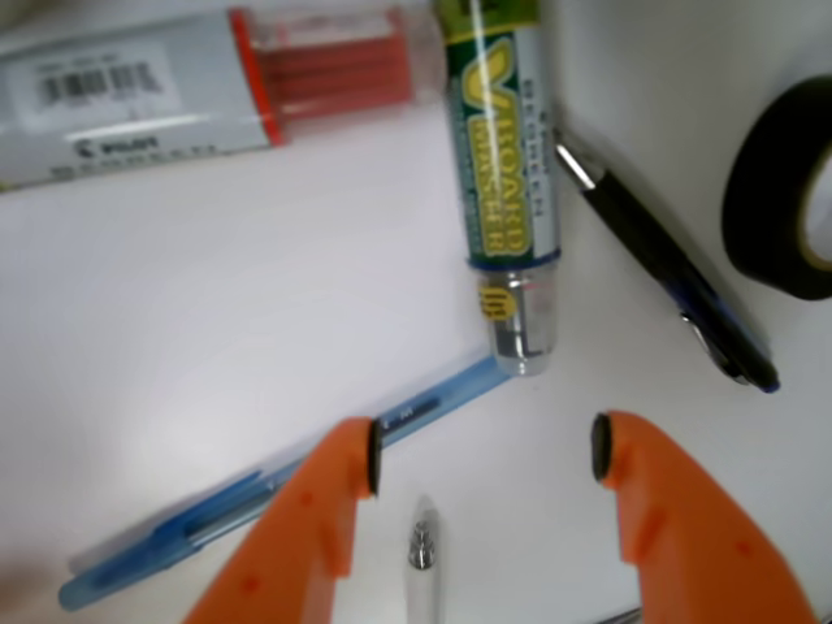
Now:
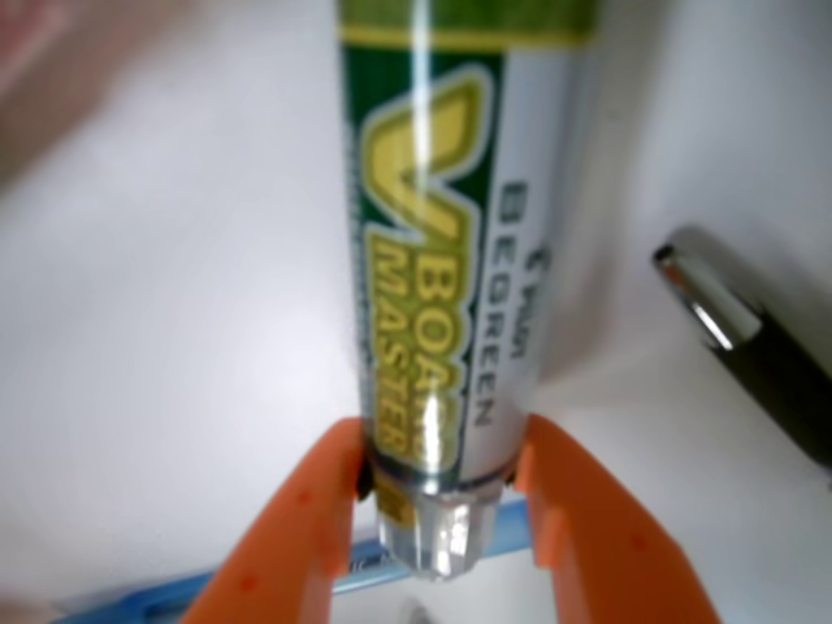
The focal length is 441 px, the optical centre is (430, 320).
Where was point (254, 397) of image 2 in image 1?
[318, 268]
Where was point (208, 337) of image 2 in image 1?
[296, 215]
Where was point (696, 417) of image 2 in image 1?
[589, 270]
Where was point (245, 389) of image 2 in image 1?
[313, 261]
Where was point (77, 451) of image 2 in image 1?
[167, 336]
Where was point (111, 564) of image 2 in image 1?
[154, 484]
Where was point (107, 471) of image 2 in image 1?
[186, 356]
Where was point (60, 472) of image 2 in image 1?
[143, 363]
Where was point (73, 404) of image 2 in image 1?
[179, 284]
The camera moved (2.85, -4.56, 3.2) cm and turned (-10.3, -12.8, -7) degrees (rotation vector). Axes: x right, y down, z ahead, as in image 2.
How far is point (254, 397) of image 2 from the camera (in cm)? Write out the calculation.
In image 1: (318, 268)
Lens distortion: small
Without the rotation = (318, 268) rotated by (10.3, 12.8, 7) degrees = (429, 180)
Shift in y = 180 - 397 = -217 px
Pixels from centre = 180 - 320 = -140 px
Depth = (focal length * move down - pixels from centre * move ahead) / shift = (441 * (-4.56) - (-140) * 3.2) / (-217) = (-2010.96 - (-448)) / (-217) = -1562.96 / (-217) = 7.2 cm
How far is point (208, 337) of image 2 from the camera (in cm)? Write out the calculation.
In image 1: (296, 215)
Lens distortion: small
Without the rotation = (296, 215) rotated by (10.3, 12.8, 7) degrees = (412, 122)
Shift in y = 122 - 337 = -215 px
Pixels from centre = 122 - 320 = -198 px
Depth = (focal length * move down - pixels from centre * move ahead) / shift = (441 * (-4.56) - (-198) * 3.2) / (-215) = (-2010.96 - (-633.6)) / (-215) = -1377.36 / (-215) = 6.4 cm
